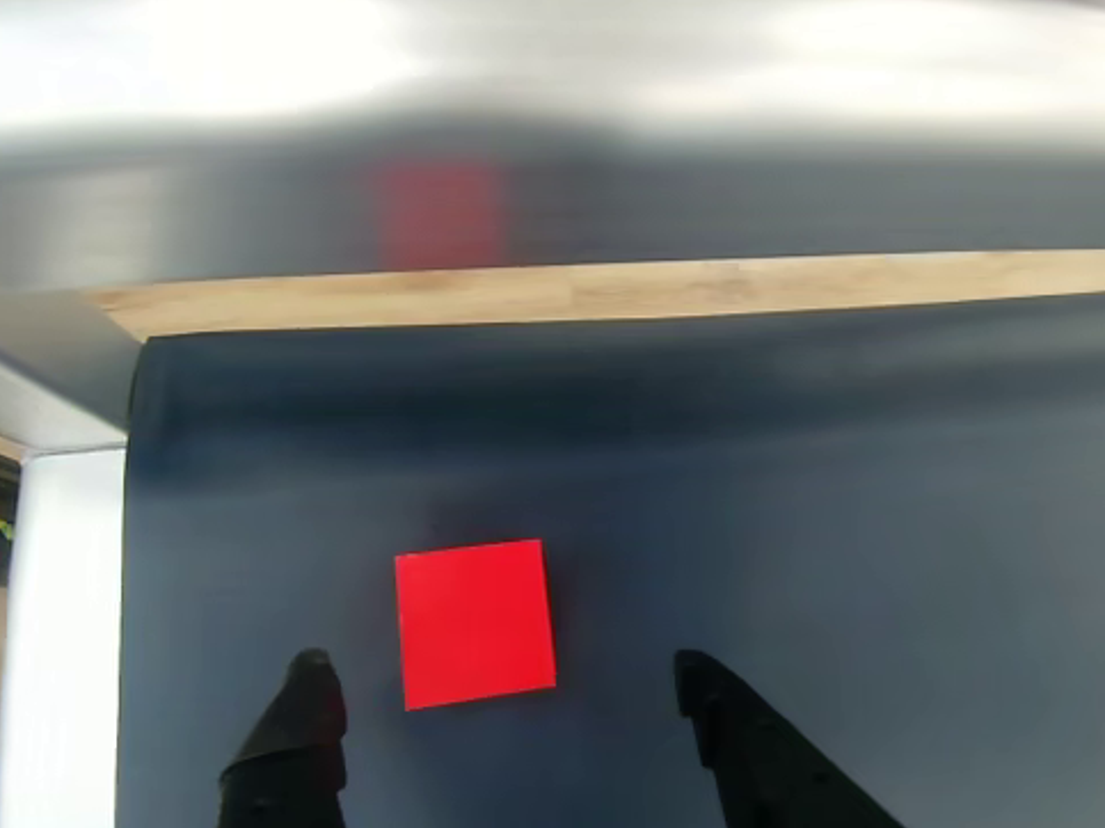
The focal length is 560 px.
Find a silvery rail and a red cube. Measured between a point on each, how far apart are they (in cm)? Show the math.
Silvery rail: pixel (593, 129), depth ≈ 7.4 cm
Red cube: pixel (474, 621), depth ≈ 11.3 cm
Offset across the image ≈ 7.7 cm
Depth offset = 11.3 - 7.4 = 3.9 cm
Distance = √(offset across the image² + depth offset²) = √(7.7² + 3.9²) = 8.6 cm
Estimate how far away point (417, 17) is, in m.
0.066
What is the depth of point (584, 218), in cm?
8.6
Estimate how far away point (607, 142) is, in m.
0.075
